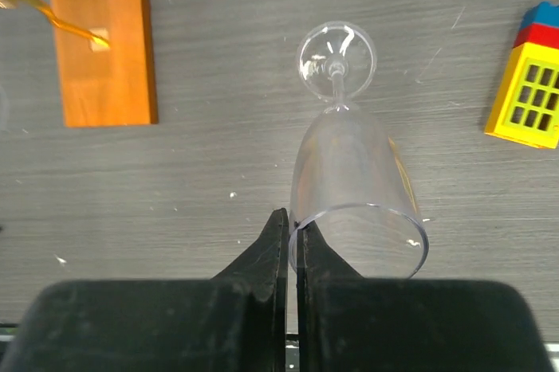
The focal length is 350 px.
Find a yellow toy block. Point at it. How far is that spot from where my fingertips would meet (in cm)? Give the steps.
Where the fingertips would meet: pixel (293, 221), depth ≈ 14.9 cm
Yellow toy block: pixel (544, 73), depth ≈ 35.1 cm
Forward = object depth - fingertip depth = 35.1 - 14.9 = 20.2 cm
Right of the fingertips ≈ 25.3 cm
Down from the fingertips ≈ -12.8 cm
Distance = √(forward² + right² + down²) = √(20.2² + 25.3² + (-12.8)²) = 34.8 cm
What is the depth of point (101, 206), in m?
0.472
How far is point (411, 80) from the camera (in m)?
0.399
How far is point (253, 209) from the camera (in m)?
0.443
